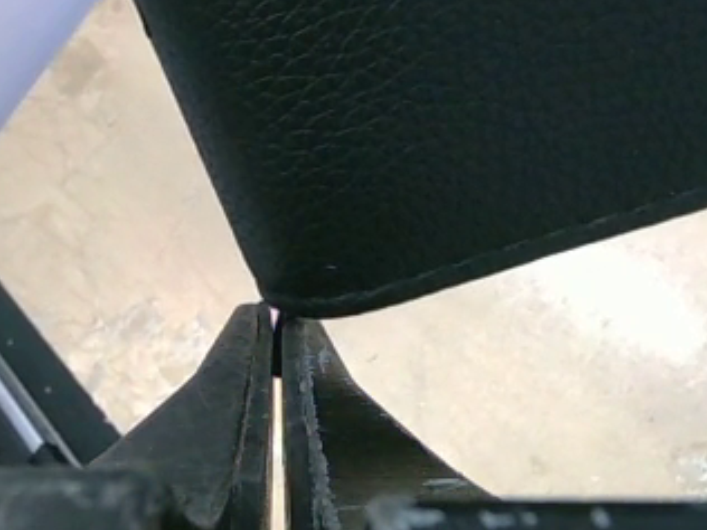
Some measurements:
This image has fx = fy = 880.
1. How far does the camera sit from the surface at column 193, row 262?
Approximately 525 mm
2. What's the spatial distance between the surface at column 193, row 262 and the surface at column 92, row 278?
Approximately 79 mm
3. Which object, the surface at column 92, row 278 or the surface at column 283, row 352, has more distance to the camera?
The surface at column 92, row 278
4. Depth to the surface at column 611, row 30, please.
Approximately 108 mm
